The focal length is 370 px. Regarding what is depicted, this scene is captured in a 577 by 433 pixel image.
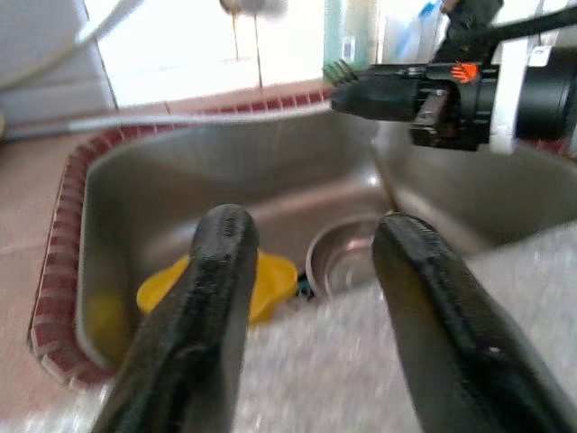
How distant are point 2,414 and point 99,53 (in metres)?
0.393

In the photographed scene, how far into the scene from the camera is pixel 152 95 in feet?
1.500

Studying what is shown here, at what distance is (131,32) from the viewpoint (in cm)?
41.6

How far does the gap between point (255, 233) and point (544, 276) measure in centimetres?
13.6

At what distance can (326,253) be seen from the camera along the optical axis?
42.4cm

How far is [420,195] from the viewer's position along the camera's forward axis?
49.9cm

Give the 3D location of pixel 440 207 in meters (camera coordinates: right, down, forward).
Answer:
(0.193, -0.010, 0.477)

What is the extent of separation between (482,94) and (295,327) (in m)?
0.163

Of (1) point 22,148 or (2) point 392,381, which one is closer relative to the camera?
(2) point 392,381

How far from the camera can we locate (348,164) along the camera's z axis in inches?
20.57

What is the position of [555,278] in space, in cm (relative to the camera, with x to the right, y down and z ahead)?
(11.5, 2.7, 15.9)

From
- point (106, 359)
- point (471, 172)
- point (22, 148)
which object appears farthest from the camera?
point (471, 172)

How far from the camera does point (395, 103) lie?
234 mm

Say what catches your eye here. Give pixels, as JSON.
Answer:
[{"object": "tines", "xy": [340, 71]}]

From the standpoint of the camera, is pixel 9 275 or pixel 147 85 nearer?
pixel 9 275

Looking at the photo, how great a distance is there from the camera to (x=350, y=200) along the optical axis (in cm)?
52.4

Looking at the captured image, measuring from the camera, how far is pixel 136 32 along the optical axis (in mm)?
419

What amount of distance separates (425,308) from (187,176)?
15.61 inches
